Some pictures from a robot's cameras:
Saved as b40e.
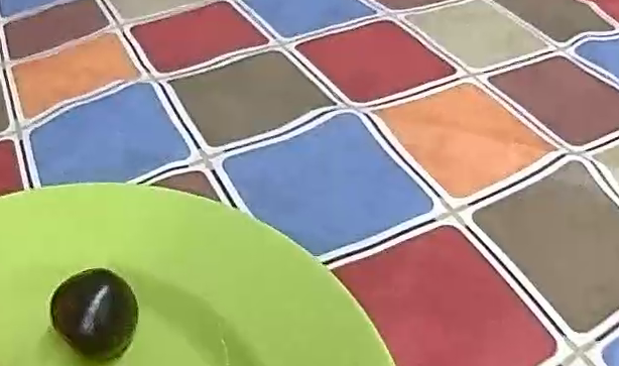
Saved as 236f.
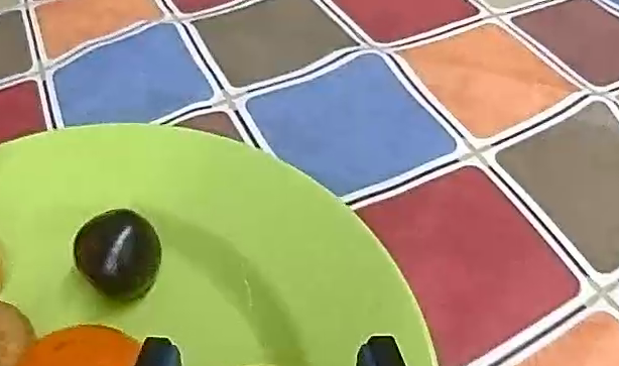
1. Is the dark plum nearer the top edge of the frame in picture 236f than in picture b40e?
Yes
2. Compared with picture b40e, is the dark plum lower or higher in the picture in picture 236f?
Higher
